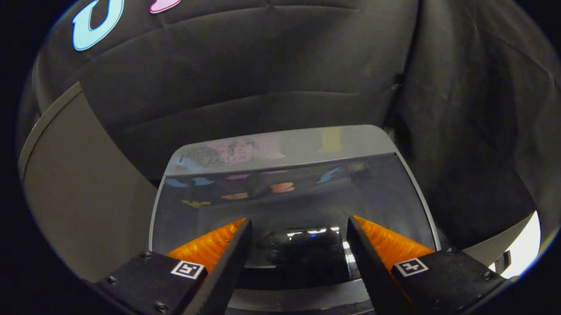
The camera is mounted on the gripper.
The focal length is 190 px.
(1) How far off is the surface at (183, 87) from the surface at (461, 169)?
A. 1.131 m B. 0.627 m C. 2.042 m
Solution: A
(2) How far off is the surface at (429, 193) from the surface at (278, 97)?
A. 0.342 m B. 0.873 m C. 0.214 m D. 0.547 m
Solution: B
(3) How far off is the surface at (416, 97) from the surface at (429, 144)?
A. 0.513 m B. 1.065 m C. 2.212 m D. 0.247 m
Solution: D
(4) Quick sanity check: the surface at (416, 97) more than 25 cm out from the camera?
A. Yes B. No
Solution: A
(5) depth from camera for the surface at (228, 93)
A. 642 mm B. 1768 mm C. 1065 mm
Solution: A
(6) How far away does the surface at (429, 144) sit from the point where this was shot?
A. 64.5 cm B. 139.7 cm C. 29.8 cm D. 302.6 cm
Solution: A
